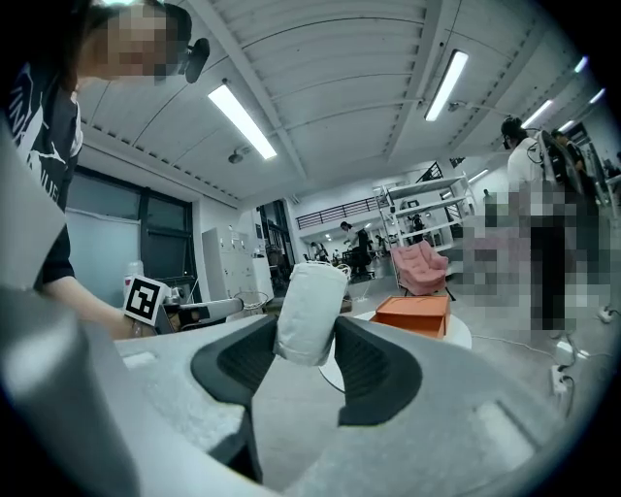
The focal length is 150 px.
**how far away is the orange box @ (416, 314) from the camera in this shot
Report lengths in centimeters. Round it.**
37 centimeters.

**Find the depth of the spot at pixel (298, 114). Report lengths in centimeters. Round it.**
160 centimeters.

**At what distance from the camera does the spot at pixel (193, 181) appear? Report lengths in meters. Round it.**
2.21 meters.

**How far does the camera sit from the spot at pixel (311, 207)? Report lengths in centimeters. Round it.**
554 centimeters.

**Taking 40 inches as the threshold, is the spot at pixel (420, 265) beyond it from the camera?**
Yes.

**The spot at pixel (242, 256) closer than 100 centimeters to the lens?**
No.

